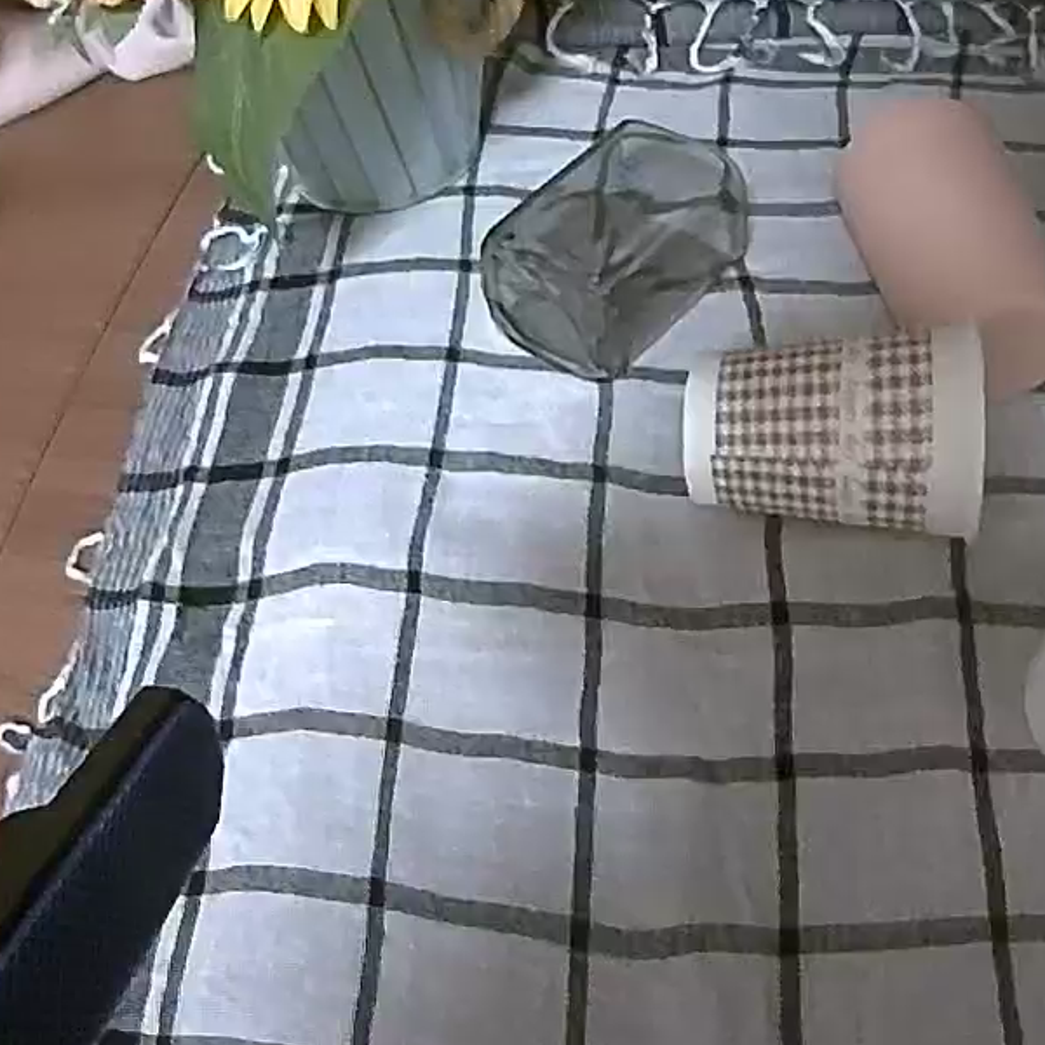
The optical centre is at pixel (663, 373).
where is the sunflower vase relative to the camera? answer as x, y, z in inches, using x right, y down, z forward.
(-4.6, -5.1, 16.6)
